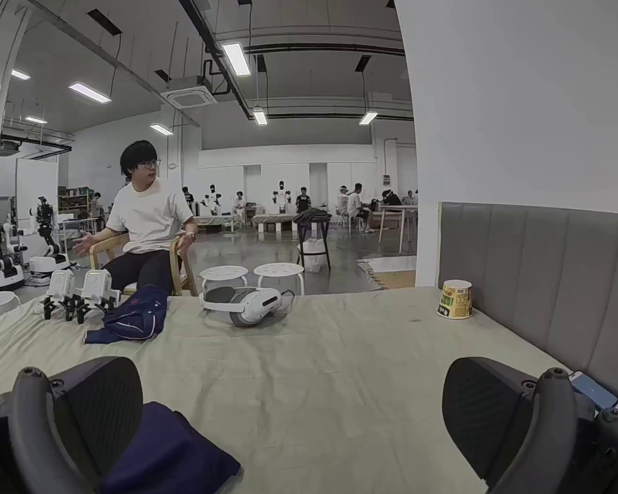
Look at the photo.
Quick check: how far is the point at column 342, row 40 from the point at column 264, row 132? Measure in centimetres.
367.9 centimetres.
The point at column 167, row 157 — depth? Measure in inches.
283.0 inches.
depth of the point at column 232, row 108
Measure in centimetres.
739.8 centimetres.
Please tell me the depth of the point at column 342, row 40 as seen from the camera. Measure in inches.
181.1 inches.
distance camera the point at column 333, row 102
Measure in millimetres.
7647 millimetres.
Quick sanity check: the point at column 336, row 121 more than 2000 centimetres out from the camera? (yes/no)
No.
